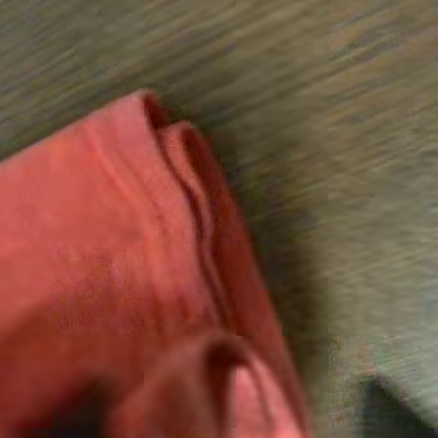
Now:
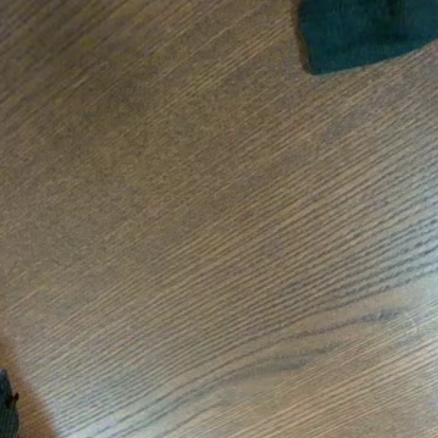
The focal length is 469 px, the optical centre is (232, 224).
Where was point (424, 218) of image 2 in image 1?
out of view
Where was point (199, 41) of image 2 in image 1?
out of view
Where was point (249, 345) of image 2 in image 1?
out of view
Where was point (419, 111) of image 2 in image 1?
out of view
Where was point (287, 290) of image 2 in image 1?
out of view
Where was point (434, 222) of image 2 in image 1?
out of view
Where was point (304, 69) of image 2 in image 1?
out of view
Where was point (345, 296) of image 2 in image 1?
out of view
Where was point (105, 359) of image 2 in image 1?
out of view
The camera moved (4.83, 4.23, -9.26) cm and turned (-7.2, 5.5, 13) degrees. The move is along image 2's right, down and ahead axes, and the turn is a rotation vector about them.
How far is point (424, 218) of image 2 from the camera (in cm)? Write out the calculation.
Same point in image 1: out of view, so can't triangulate
Depth by eye: about 20.8 cm
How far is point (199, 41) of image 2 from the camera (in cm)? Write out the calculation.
Same point in image 1: out of view, so can't triangulate
Depth by eye: about 19.6 cm
